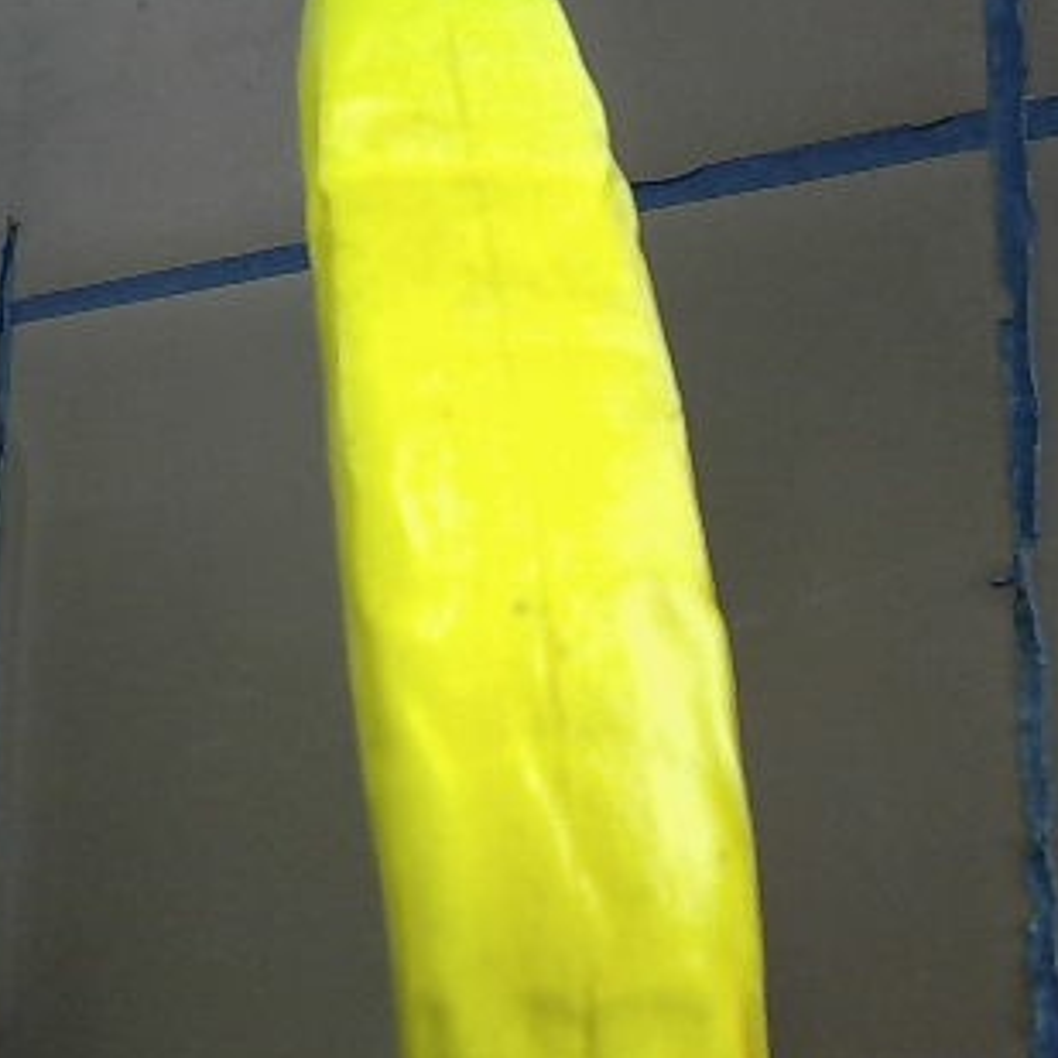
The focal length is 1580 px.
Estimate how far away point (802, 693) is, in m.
0.407
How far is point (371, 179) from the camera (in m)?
0.138
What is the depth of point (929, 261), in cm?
39.9
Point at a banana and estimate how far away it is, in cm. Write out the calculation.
Pixel: (532, 614)
Edges: (348, 593), (702, 550)
Size in pixels = sqrt((702 - 348)**2 + (593 - 550)**2) = 357 px
Real size ~ 2.8 cm
Distance = focal length * real size / size in pixels = 1580 * 2.8 / 357 = 12.4 cm
